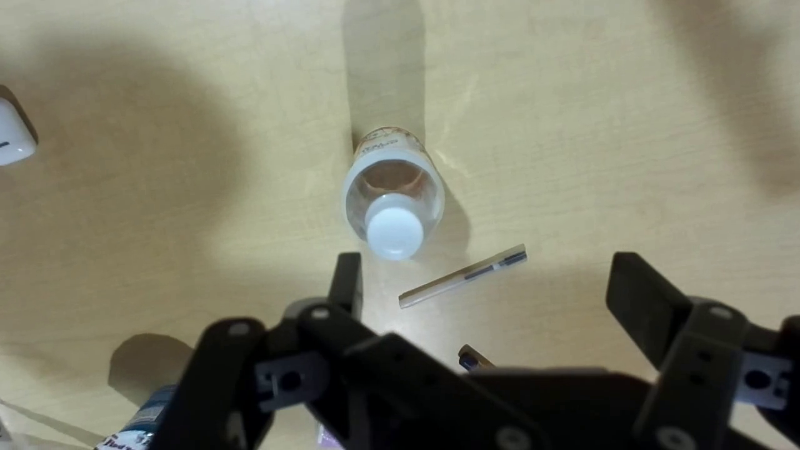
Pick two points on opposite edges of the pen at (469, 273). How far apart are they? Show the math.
Real span ≈ 14.1 cm
Edge pixels: (398, 302), (525, 251)
Apparent span = √((525 − 398)² + (302 − 251)²) = 137 px
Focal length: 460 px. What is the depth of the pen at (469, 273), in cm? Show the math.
Distance = focal length × real span ÷ apparent span = 460 × 14.1 ÷ 137 = 47.3 cm
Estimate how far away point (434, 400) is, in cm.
8.0
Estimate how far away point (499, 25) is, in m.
0.403
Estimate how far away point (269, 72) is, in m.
0.404
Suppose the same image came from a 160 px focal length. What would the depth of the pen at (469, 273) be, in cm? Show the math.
Distance = focal length × real span ÷ apparent span = 160 × 14.1 ÷ 137 = 16.5 cm
